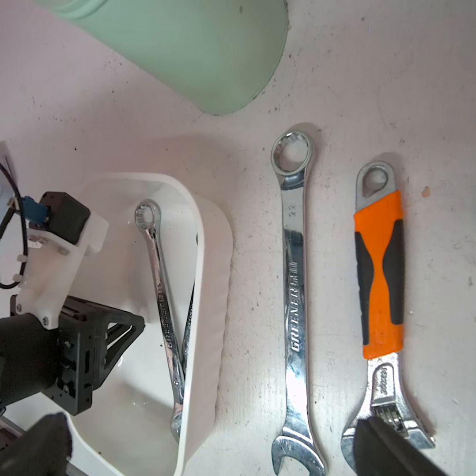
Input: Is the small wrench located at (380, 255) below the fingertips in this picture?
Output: no
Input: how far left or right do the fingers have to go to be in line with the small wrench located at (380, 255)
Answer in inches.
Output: 4.1 inches to the right
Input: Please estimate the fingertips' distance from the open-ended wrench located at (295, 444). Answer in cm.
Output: roughly 17.7 centimeters
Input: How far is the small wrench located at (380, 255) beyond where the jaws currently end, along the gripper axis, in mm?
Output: roughly 115 millimeters
